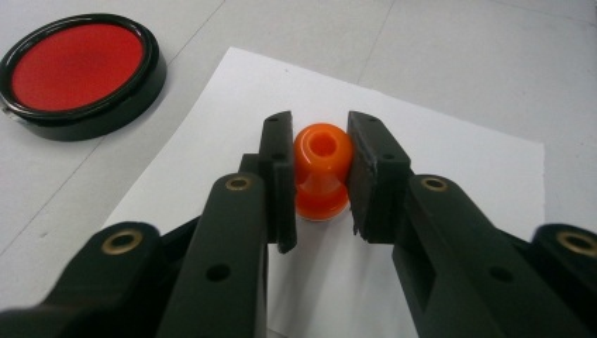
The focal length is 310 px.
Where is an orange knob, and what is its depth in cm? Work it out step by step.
Position in the image: (321, 142)
Edge pixels: (323, 124), (323, 218)
Size in the image = 218 - 124 = 94 px
True size: about 3.2 cm
Distance from the camera = focal length * true size / size in the image = 310 * 3.2 / 94 = 10.6 cm
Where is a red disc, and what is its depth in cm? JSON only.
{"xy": [82, 62], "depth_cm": 13.6}
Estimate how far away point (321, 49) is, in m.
0.157
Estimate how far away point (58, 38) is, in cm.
14.3
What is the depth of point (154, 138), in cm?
13.0
